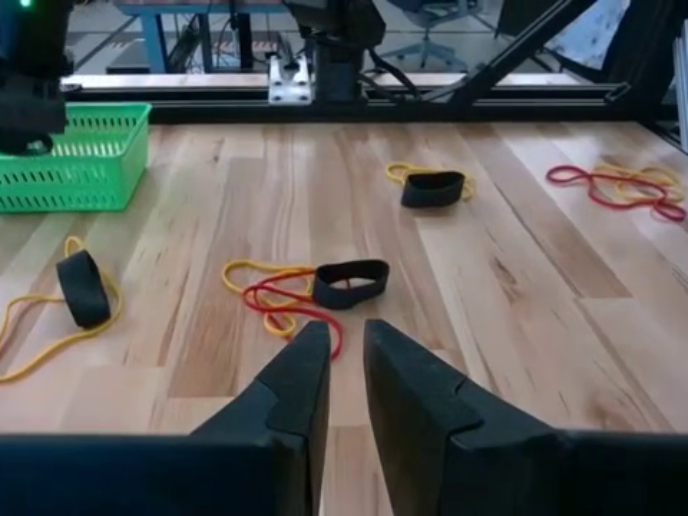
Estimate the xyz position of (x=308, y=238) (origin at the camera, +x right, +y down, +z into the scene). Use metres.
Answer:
(-0.028, -0.015, 0.367)

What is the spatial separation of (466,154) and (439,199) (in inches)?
4.71

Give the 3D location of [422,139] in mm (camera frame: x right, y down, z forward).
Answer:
(85, -130, 521)

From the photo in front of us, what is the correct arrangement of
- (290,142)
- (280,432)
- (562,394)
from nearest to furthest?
(280,432), (562,394), (290,142)

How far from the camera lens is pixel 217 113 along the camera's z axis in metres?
0.531

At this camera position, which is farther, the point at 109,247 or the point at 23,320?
the point at 109,247

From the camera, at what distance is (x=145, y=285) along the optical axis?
313 millimetres

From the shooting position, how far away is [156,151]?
474 mm

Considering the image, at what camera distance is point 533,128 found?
0.557 meters

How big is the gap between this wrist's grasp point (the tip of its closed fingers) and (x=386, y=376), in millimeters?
26

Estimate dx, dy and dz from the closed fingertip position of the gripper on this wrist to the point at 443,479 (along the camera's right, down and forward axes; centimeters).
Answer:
(1.2, 0.9, -4.8)

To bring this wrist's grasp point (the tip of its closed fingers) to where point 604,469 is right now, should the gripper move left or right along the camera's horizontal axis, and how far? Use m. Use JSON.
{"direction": "right", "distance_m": 0.019}

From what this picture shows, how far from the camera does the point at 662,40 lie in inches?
21.02

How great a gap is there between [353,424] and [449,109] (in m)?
0.427

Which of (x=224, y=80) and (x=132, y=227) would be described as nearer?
(x=132, y=227)

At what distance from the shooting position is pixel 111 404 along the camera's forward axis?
0.238 meters

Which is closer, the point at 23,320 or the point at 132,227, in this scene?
the point at 23,320

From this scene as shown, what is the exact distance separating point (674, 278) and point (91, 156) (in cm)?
44.1

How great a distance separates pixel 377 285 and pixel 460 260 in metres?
0.082

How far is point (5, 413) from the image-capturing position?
229 mm

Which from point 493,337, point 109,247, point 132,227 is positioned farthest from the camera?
point 132,227

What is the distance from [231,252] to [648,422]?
27.7cm

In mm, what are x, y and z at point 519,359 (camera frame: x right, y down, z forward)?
(103, 60, 282)

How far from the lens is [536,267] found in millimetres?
351

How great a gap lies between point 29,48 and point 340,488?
1.097ft

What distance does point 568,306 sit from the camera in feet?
1.052

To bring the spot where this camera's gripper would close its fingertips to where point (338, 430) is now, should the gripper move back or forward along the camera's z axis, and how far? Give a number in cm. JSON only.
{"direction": "forward", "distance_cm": 12.7}
